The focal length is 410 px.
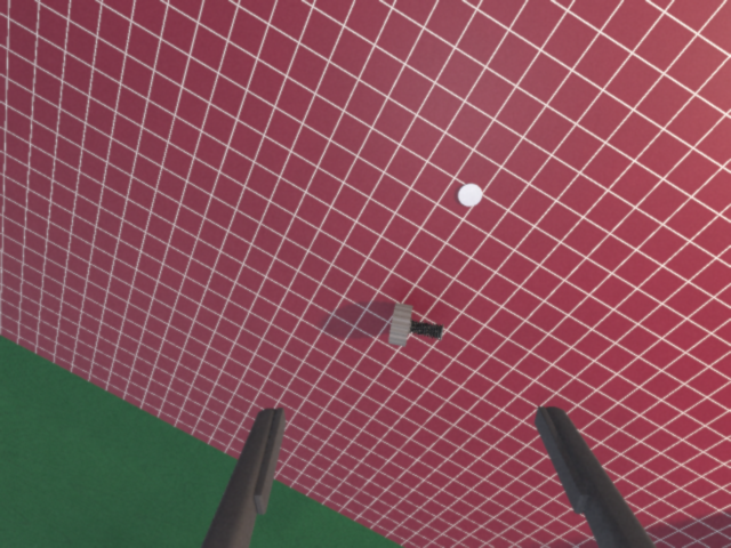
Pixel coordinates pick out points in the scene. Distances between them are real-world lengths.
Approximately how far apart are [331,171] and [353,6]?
11.9 centimetres

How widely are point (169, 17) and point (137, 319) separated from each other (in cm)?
31.6

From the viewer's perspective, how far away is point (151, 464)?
1.750 m

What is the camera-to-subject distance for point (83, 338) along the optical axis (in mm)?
512

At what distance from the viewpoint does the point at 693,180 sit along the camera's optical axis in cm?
29.8

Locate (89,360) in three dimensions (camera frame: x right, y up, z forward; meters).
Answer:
(-0.352, -0.110, 0.529)

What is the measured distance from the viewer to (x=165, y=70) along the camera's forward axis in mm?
336

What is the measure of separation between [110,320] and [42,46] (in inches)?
11.17

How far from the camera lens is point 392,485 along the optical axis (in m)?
0.527

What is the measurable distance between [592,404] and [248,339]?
36.0 centimetres

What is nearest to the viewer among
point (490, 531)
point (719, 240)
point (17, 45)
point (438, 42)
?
point (438, 42)

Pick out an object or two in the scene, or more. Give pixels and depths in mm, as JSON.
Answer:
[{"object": "coin", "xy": [470, 194], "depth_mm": 332}, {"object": "bolt", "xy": [407, 325], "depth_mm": 364}]

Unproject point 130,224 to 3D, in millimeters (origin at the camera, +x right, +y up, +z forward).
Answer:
(-235, 50, 415)

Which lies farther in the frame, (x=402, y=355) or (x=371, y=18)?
(x=402, y=355)

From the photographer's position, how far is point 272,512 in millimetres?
1738

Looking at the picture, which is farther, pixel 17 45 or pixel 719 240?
pixel 17 45

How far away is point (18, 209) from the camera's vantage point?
0.435 meters

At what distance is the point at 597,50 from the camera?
0.896 ft
